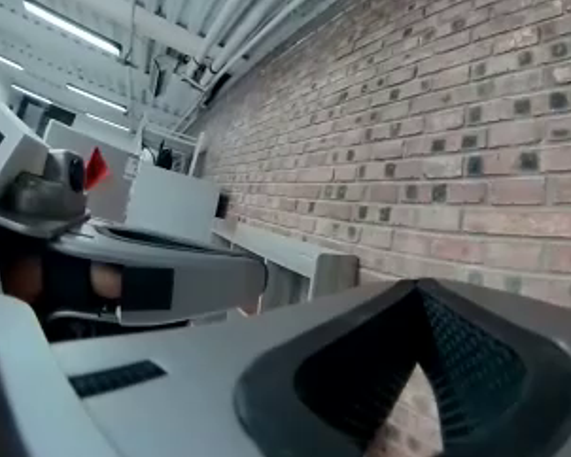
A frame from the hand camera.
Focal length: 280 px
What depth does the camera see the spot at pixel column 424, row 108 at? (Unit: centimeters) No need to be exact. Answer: 61 cm, roughly.
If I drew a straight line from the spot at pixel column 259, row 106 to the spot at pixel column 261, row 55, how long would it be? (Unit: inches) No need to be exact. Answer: My estimate is 26 in.
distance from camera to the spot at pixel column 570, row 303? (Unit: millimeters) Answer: It's about 312 mm away.
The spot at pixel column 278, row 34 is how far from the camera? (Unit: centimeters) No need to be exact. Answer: Looks like 174 cm.
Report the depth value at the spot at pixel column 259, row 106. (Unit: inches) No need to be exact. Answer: It's roughly 70 in from the lens.
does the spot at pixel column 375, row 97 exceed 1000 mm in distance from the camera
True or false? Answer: False
